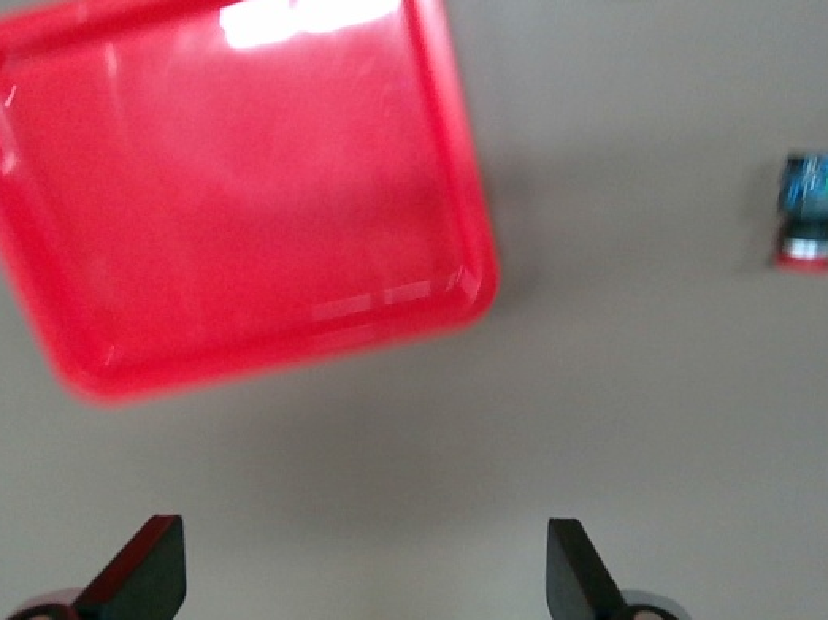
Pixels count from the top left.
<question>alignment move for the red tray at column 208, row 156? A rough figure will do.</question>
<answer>126 mm to the left and 137 mm up should do it.</answer>
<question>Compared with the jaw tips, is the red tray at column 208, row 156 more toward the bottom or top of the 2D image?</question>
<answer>The red tray at column 208, row 156 is closer to the top edge than the jaw tips.</answer>
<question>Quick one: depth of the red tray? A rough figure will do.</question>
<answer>422 mm or so.</answer>
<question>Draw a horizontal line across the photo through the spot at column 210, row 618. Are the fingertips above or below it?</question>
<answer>In the photo, the fingertips are above the spot at column 210, row 618.</answer>
